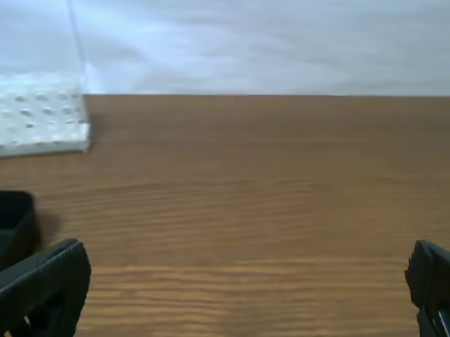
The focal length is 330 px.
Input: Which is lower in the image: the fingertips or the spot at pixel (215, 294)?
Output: The spot at pixel (215, 294).
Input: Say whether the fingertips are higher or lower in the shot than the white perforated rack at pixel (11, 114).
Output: Lower.
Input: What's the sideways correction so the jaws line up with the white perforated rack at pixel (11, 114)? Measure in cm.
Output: Left 30.4 centimeters.
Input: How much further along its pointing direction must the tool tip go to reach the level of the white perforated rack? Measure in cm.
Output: Approx. 27.1 centimeters.
